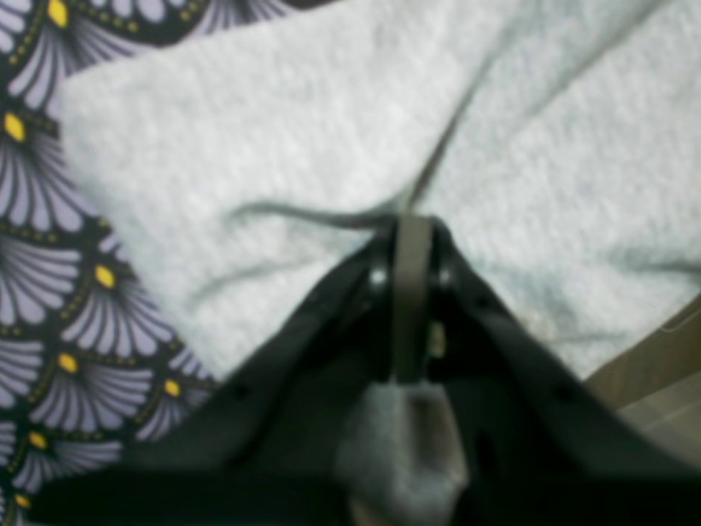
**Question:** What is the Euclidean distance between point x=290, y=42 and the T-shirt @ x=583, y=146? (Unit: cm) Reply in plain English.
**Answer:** My estimate is 8.7 centimeters.

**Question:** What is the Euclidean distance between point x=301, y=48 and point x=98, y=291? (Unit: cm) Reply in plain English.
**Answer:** My estimate is 8.3 centimeters.

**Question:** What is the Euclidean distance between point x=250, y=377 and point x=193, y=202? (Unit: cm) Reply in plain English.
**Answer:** My estimate is 4.9 centimeters.

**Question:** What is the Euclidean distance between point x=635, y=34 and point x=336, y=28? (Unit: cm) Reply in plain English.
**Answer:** My estimate is 9.0 centimeters.

